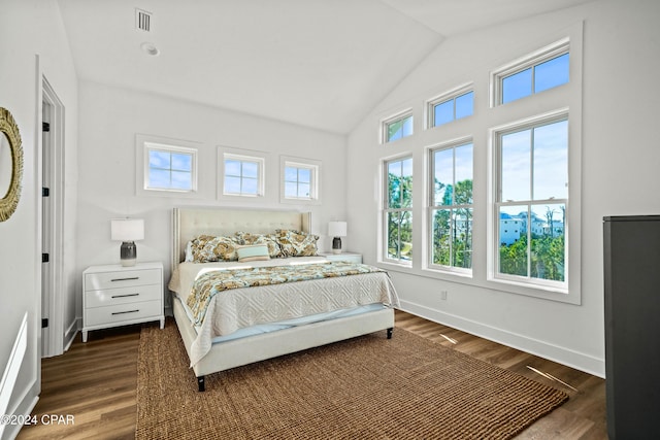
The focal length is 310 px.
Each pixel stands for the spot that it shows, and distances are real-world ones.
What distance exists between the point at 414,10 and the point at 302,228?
3172 mm

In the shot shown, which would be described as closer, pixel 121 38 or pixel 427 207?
pixel 121 38

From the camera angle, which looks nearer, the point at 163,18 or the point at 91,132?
the point at 163,18

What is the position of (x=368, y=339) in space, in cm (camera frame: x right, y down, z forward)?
(39, 121, 313)

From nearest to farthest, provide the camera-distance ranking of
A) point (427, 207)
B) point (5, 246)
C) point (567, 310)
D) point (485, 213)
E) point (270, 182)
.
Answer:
point (5, 246)
point (567, 310)
point (485, 213)
point (427, 207)
point (270, 182)

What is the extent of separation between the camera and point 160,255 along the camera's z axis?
3920mm

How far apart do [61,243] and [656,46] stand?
4.98 m

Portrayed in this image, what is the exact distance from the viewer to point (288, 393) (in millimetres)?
2150

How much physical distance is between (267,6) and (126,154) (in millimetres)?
2391

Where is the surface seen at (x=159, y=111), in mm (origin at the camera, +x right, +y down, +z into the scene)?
(-2176, -1380, 3951)

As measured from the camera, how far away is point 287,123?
4910 mm

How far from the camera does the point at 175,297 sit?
3.67m

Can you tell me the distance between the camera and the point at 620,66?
7.72 ft

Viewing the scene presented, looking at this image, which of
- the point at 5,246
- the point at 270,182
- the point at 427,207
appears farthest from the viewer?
the point at 270,182

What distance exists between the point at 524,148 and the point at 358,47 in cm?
214

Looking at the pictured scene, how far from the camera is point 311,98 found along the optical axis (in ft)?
14.4

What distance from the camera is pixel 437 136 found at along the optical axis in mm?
3822

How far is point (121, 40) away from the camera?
3.07 metres

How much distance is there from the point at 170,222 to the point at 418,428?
3.57m

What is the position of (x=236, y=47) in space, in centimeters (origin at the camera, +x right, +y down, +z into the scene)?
(-101, -186, 334)

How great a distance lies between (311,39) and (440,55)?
1600 mm

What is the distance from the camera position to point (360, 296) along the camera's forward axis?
9.75 feet

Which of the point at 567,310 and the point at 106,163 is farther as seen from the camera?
the point at 106,163
